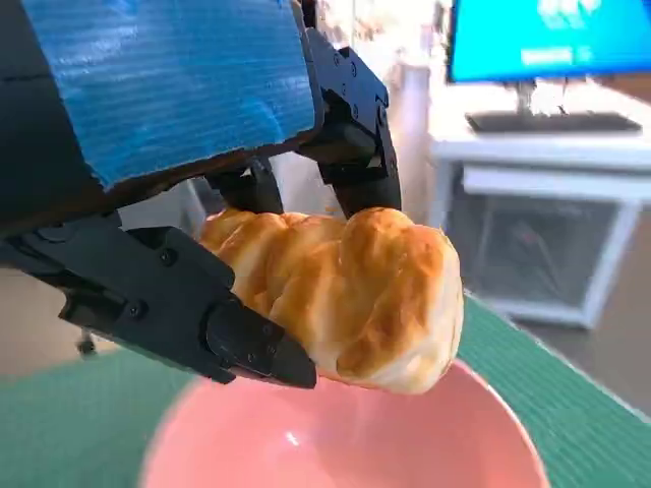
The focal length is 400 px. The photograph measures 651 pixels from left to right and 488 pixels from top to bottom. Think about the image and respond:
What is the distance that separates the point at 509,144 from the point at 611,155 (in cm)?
22.2

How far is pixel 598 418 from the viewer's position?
0.332m

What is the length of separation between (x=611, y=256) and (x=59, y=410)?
1.321 m

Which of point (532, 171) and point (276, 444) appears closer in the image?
point (276, 444)

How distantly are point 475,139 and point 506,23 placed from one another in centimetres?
25.6

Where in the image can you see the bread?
(346,295)

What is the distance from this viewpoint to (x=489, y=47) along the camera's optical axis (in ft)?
2.935

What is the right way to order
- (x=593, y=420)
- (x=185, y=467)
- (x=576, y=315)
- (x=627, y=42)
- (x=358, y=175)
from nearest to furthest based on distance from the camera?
1. (x=358, y=175)
2. (x=185, y=467)
3. (x=593, y=420)
4. (x=627, y=42)
5. (x=576, y=315)

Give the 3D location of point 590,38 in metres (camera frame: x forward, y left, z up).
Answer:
(0.897, -0.605, 0.474)

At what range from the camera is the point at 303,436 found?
0.877 ft

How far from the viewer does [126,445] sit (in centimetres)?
30.7

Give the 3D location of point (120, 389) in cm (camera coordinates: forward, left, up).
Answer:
(35.8, 18.4, -13.0)

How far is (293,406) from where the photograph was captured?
0.878 feet

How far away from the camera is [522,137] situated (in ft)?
3.007

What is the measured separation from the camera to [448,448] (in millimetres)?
251

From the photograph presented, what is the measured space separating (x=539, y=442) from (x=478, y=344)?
11.5cm

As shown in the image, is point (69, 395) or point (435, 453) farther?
point (69, 395)

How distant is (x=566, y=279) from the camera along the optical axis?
47.51 inches
